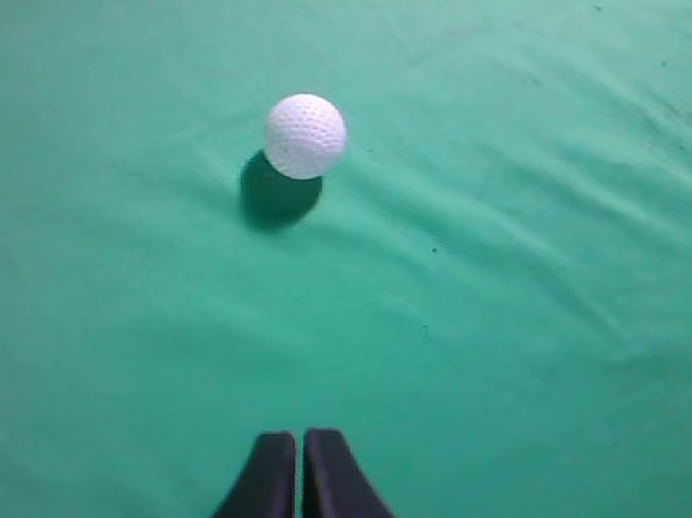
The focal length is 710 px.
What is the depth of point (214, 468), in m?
0.301
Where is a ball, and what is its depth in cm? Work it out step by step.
Position in the image: (306, 129)
Edge pixels: (302, 180), (310, 93)
Size in pixels = sqrt((310 - 302)^2 + (180 - 93)^2) = 87 px
True size: about 4.0 cm
Depth = focal length * true size / size in pixels = 710 * 4.0 / 87 = 32.6 cm
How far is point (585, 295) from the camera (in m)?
0.362
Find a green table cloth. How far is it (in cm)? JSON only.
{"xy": [509, 297], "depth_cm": 35.5}
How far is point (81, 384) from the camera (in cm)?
30.6
